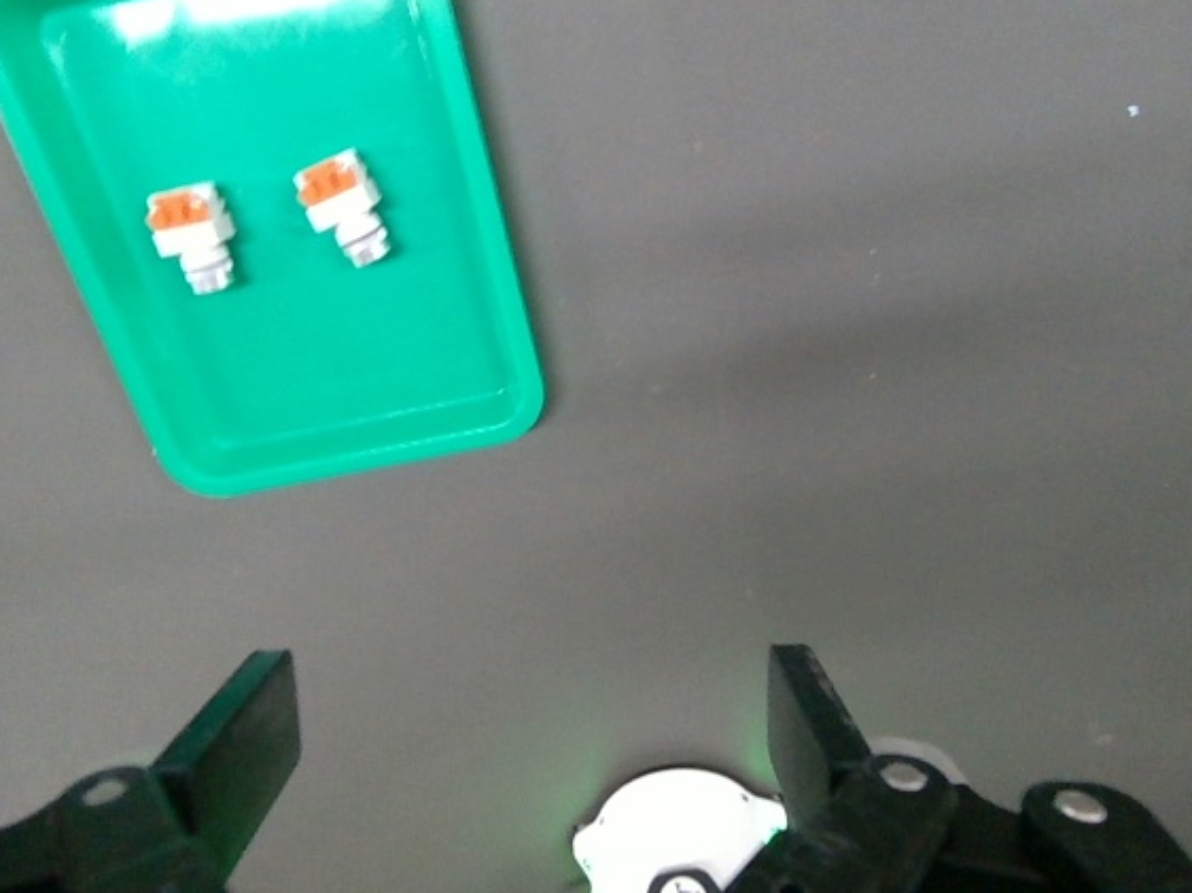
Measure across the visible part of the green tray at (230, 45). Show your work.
True size ≈ 26.3 cm
Edge pixels: (60, 247), (485, 143)
Apparent size = √((485 - 60)² + (247 - 143)²) = 438 px
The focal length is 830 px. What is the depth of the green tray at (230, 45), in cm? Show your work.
Depth = focal length × true size / apparent size = 830 × 26.3 / 438 = 49.8 cm
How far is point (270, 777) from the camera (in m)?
0.140
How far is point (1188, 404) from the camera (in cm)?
56.8
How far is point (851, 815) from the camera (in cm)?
9.9
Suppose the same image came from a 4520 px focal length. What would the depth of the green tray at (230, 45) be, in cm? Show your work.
Depth = focal length × true size / apparent size = 4520 × 26.3 / 438 = 271.4 cm
